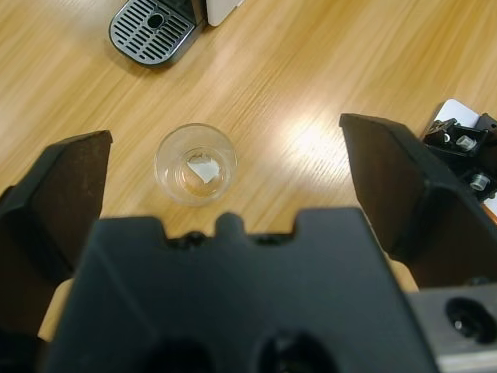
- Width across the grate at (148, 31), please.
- 8.3 cm
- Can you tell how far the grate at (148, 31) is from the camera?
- 33.6 cm
